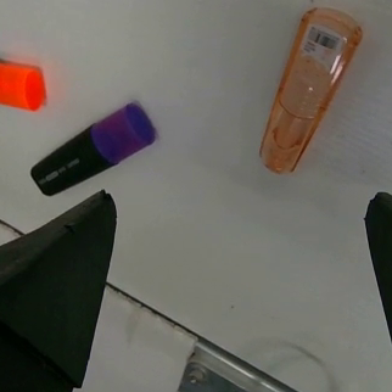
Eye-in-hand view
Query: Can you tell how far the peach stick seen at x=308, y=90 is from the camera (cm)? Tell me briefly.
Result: About 21.8 centimeters from the camera.
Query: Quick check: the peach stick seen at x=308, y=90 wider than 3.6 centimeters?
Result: No
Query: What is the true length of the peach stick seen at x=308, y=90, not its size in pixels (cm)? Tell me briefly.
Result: I'd say 8.4 centimeters.
